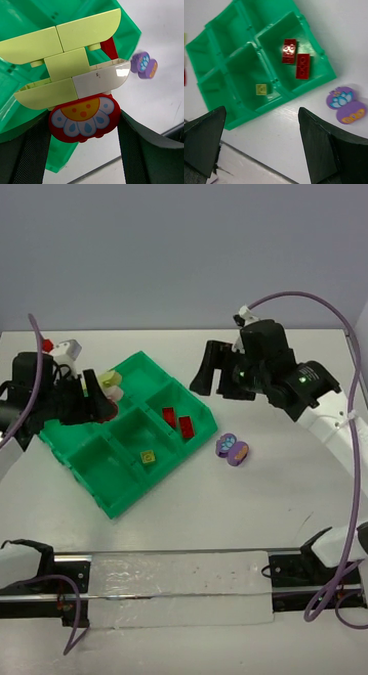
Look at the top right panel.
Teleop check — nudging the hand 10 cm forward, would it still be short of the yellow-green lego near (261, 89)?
Yep.
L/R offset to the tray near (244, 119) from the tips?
Left 6.2 cm.
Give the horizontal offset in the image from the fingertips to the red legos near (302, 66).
Right 9.6 cm.
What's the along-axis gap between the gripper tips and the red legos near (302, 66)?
About 21.1 cm.
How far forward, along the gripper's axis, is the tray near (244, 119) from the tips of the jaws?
About 14.3 cm.
